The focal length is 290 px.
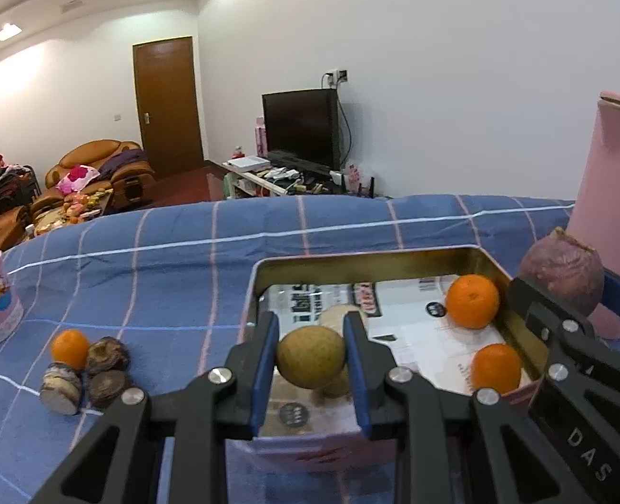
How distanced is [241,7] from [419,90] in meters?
2.174

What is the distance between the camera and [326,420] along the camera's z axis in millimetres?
155

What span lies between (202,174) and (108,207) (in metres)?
2.204

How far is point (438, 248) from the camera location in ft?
0.769

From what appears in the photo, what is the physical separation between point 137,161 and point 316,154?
7.848 feet

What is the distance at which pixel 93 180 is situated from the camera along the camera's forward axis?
2509mm

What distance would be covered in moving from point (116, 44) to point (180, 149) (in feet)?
6.379

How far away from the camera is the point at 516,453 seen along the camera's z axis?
0.045m

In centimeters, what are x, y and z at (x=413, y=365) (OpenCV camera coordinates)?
(7.2, 8.0, 18.5)

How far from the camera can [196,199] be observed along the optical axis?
9.548 ft

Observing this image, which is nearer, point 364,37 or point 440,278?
point 440,278

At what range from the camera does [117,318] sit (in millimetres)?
232

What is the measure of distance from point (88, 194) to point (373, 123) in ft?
7.062

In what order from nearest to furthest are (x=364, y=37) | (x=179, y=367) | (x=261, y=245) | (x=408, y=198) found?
(x=179, y=367) < (x=261, y=245) < (x=408, y=198) < (x=364, y=37)

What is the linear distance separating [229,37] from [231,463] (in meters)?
3.332

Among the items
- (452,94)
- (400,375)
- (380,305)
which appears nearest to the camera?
(400,375)

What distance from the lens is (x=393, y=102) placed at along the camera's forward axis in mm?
1195

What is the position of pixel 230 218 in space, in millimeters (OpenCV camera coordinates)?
(-79, -33, 284)

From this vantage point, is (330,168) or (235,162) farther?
(235,162)

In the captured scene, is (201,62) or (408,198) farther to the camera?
(201,62)

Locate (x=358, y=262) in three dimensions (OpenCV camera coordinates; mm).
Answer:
(39, 8, 237)

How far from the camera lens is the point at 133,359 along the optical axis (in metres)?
0.194

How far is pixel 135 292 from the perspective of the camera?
25.5cm
